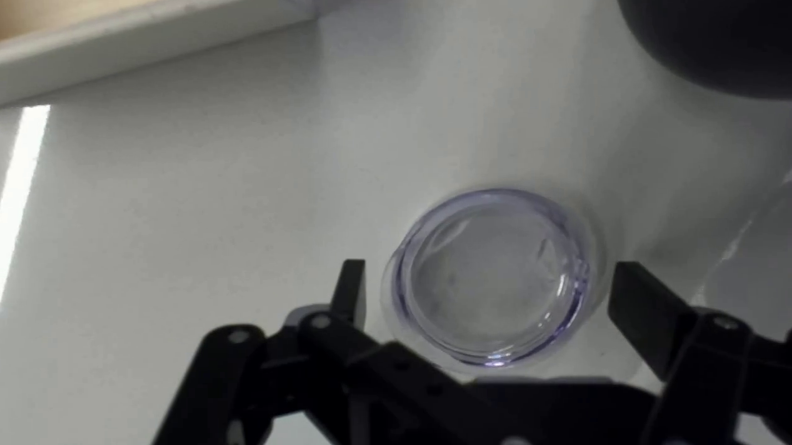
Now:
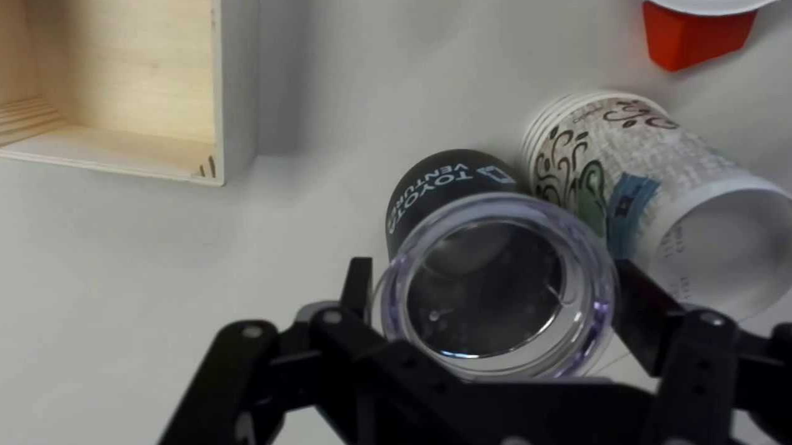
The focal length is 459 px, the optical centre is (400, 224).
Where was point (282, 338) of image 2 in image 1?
on the gripper
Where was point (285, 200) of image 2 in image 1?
[399, 87]
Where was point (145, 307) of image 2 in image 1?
hidden
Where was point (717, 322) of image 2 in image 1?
on the gripper
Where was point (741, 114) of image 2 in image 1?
out of view
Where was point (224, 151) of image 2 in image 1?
out of view
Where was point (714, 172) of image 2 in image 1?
out of view
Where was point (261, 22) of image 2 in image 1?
out of view
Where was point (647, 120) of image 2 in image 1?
out of view
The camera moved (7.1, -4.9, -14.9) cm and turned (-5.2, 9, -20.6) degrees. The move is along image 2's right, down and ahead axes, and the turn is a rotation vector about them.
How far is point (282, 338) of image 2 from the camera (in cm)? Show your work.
In image 1: it moves with the camera, so can't triangulate
Depth ≈ 11.4 cm
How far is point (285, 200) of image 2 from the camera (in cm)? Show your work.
In image 1: (399, 87)
Lens distortion: small
Without the rotation = (399, 87) rotated by (5.2, -9, 20.6) degrees = (385, 36)
Shift in y = 36 - 200 = -164 px
Pixels from centre = 36 - 224 = -188 px
Depth = (focal length * move down - pixels from centre * move ahead) / shift = (459 * (-4.9) - (-188) * (-14.9)) / (-164) = (-2249.1 - 2801.2) / (-164) = -5050.3 / (-164) = 30.8 cm
